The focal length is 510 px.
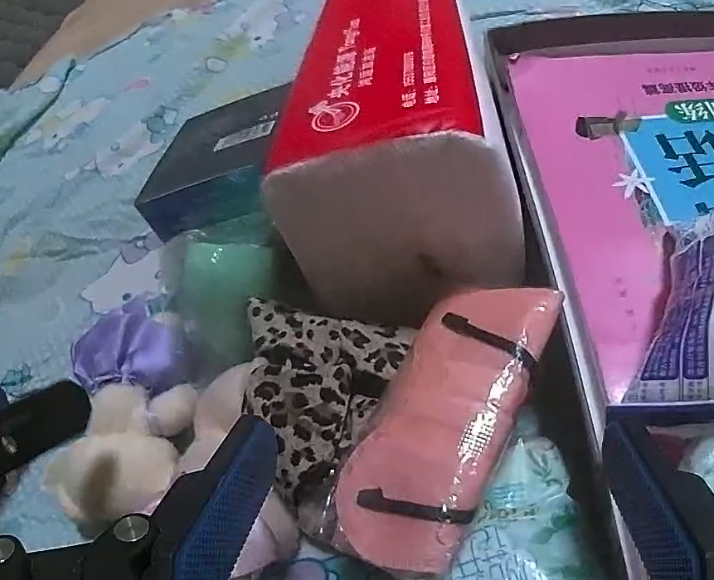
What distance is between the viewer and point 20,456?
12.4cm

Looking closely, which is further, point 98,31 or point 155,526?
point 98,31

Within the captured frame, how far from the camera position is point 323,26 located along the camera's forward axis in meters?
0.214

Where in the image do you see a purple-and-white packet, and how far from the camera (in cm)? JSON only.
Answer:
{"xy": [710, 324], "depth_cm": 11.5}

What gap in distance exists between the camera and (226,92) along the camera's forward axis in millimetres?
381

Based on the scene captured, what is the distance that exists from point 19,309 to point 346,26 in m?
0.283

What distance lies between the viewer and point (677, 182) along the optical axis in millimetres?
195

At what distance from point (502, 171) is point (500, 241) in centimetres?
2.9

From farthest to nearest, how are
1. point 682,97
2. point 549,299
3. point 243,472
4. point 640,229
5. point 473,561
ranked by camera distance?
1. point 682,97
2. point 640,229
3. point 549,299
4. point 473,561
5. point 243,472

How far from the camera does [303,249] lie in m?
0.172

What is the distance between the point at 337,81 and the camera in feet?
0.562

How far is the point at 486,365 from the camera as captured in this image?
0.459ft

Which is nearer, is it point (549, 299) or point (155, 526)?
point (155, 526)

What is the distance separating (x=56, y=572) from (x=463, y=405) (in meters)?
0.108

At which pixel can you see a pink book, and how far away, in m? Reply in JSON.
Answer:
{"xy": [585, 149], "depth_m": 0.221}

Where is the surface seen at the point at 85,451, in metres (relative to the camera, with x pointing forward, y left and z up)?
(0.183, 0.115, -0.065)

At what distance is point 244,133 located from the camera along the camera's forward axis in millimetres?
217

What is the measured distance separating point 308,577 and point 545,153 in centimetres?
20.9

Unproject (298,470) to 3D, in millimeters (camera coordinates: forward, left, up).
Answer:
(150, 19, -55)

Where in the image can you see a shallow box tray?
(575,315)
